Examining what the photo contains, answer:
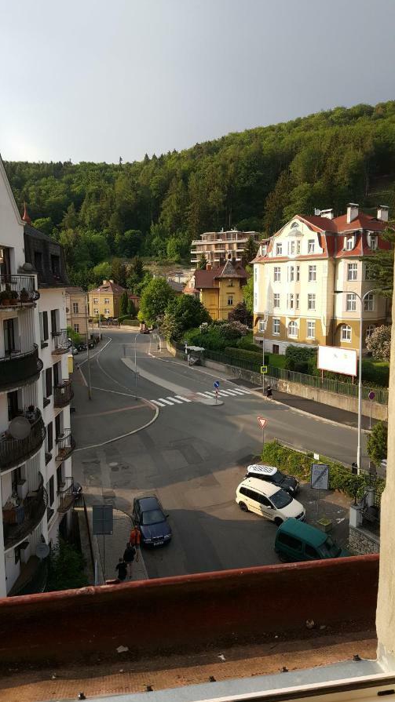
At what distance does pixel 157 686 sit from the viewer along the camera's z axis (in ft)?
13.2

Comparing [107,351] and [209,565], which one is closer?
[209,565]

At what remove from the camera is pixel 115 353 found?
65.1m

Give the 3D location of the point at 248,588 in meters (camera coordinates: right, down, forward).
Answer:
(0.51, 2.38, 4.77)

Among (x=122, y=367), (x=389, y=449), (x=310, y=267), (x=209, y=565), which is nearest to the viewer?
(x=389, y=449)

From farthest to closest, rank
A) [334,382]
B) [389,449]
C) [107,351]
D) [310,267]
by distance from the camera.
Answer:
[107,351]
[310,267]
[334,382]
[389,449]

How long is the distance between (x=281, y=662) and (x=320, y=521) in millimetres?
14807

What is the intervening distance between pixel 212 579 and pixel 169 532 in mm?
13288

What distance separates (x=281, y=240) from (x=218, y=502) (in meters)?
32.5

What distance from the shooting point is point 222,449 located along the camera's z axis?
26.2 metres

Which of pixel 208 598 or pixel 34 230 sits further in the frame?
pixel 34 230

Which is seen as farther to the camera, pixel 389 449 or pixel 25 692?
pixel 25 692

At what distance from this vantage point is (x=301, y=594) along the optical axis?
4814 mm

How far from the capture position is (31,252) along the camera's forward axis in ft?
52.5

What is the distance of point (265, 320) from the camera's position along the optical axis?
49148 mm

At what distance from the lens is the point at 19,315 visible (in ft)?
47.4

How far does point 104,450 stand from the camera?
26680 mm

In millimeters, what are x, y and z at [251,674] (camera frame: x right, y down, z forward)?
(467, 2791, 4103)

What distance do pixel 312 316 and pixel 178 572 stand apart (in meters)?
31.9

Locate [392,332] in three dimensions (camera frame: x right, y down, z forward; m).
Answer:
(0.87, -0.08, 2.13)

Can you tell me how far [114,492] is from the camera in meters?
21.3

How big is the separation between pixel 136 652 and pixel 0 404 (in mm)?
10076

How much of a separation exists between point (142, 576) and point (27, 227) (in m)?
12.9
